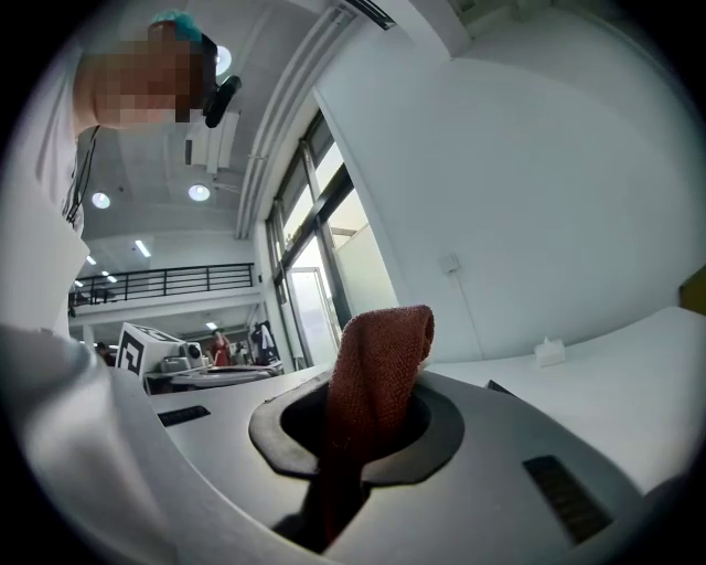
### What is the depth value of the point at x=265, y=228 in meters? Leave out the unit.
4.2

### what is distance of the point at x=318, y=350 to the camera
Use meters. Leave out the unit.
2.8

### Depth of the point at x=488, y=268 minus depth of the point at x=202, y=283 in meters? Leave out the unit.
-3.0

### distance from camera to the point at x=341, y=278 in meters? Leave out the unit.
1.9

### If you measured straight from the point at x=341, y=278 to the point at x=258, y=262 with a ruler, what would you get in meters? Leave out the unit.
3.2

